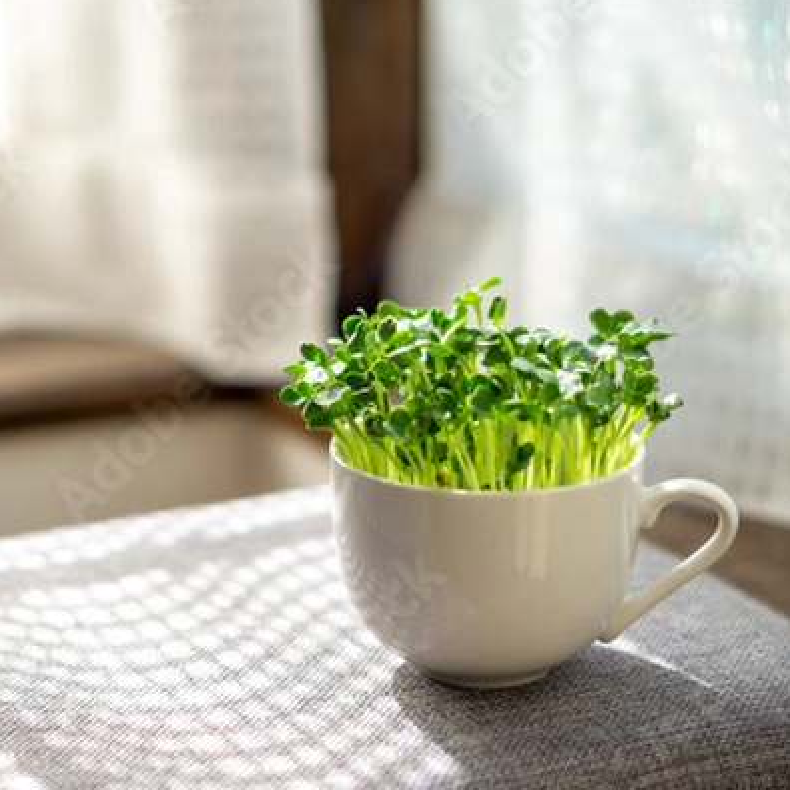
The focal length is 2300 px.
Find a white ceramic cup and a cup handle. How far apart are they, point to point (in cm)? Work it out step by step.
White ceramic cup: at (504, 566), depth: about 63.1 cm
Cup handle: at (692, 560), depth: about 66.9 cm
Difference in the image plane: about 5.9 cm
Depth difference = 66.9 - 63.1 = 3.8 cm
Distance = sqrt(difference in the image plane^2 + depth difference^2) = sqrt(5.9^2 + 3.8^2) = 7.0 cm
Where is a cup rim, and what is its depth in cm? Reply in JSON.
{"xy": [488, 492], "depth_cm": 62.8}
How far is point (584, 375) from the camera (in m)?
0.635
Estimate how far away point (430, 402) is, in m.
0.631
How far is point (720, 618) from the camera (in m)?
0.705
